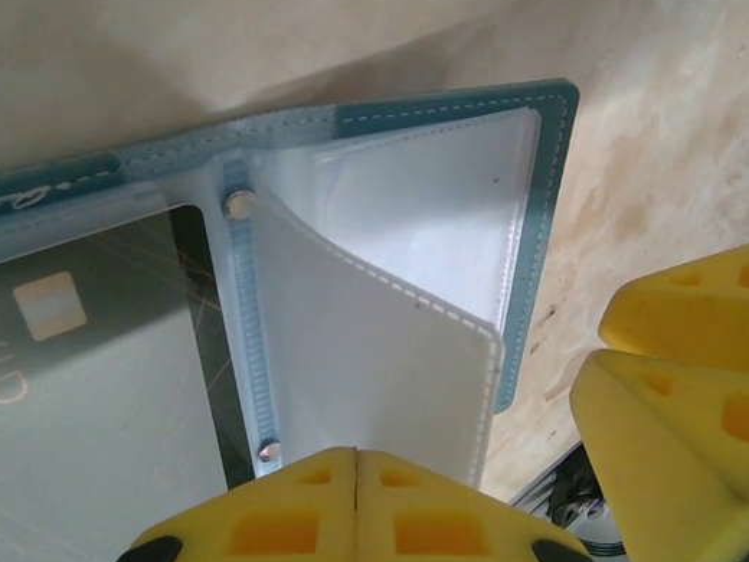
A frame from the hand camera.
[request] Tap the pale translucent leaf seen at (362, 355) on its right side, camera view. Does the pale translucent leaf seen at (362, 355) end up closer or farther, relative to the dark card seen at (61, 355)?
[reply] closer
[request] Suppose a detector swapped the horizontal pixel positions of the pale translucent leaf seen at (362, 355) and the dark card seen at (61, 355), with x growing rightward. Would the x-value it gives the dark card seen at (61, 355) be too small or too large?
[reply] too large
